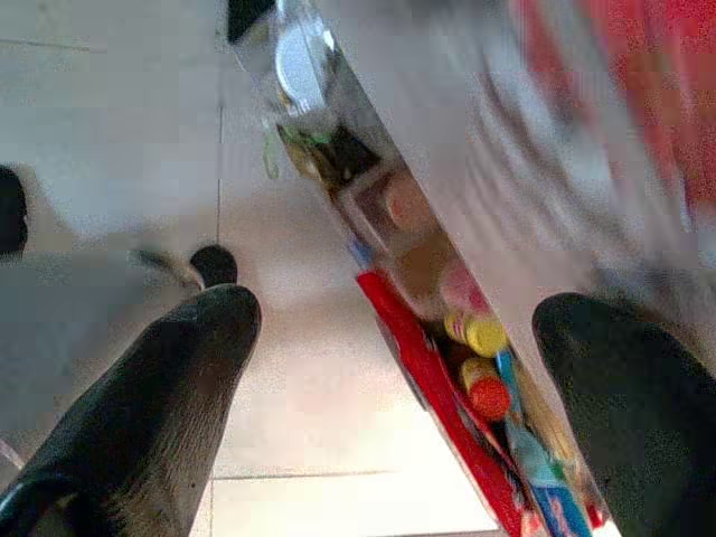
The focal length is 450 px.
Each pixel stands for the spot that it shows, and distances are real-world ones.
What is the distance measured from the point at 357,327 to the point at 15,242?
0.455m

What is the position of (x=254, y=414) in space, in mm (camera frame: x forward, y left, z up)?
(654, 150, -219)

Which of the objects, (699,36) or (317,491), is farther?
(317,491)

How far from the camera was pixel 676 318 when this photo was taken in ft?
0.267

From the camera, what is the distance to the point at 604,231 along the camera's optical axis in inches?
3.45

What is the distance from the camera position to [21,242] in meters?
0.566

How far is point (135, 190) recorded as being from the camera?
58.2cm

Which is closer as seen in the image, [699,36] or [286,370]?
[699,36]

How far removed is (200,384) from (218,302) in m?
0.020

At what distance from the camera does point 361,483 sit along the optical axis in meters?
0.694

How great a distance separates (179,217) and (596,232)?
0.585 metres

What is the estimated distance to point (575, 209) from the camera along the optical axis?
0.089m

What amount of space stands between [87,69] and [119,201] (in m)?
0.162

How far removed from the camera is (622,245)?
86mm

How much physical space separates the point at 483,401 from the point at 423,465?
0.412 metres

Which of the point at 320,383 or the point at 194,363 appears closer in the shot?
the point at 194,363

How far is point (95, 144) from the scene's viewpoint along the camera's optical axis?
56.5cm

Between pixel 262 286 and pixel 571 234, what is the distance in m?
0.566

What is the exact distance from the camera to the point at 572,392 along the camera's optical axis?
8.7cm

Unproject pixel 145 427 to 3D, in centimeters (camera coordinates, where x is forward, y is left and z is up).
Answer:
(5.9, 2.8, -2.2)

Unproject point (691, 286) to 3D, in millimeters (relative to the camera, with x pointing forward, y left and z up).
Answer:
(77, -57, -4)
